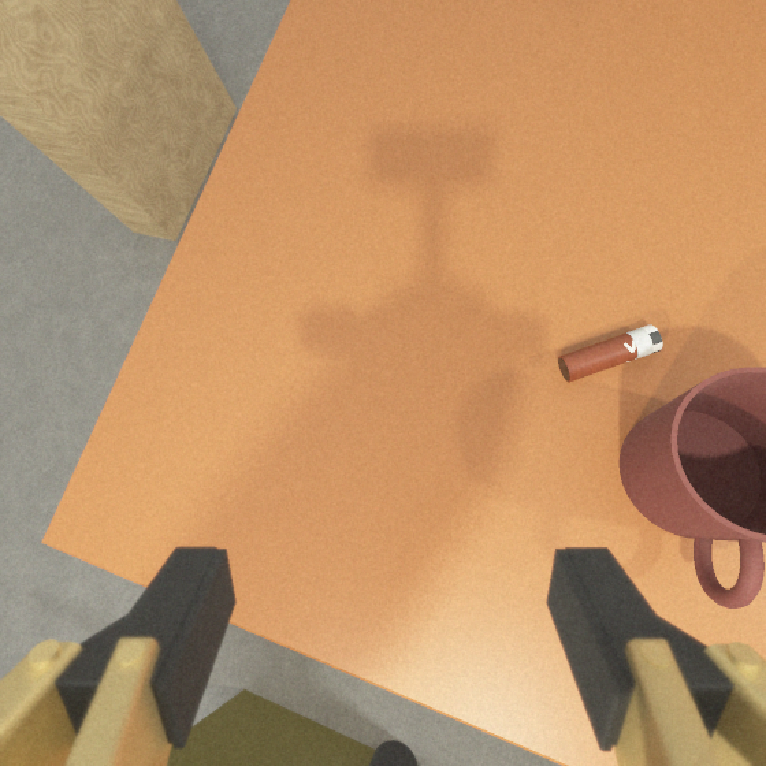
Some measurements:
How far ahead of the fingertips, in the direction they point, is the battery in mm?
246

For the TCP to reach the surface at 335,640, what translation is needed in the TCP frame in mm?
left 37; down 222; forward 157

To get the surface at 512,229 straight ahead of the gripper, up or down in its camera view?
up

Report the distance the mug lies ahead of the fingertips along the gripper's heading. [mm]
197

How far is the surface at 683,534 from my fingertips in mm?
283

